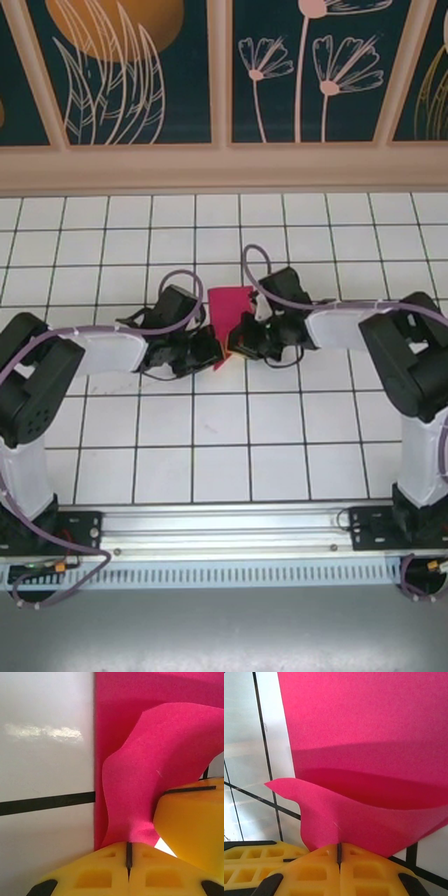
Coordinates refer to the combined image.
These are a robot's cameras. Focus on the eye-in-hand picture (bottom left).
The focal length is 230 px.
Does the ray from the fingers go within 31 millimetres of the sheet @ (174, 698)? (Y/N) N
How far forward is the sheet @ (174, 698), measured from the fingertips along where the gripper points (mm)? 29 millimetres
